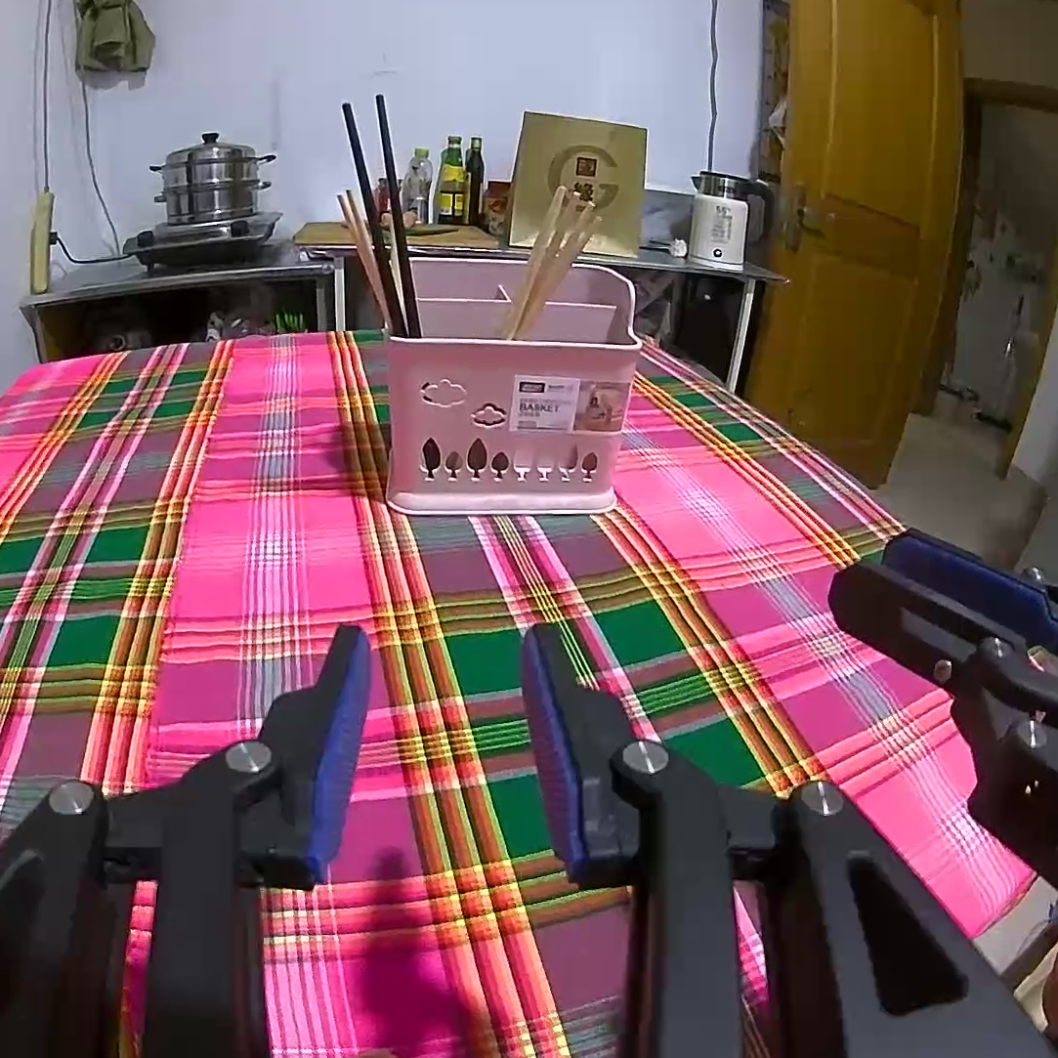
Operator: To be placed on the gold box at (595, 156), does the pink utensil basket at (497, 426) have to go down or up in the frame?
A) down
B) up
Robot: B)
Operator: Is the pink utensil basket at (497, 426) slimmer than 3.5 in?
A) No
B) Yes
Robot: A)
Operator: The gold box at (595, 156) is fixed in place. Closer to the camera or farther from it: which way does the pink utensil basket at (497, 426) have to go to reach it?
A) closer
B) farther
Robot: B)
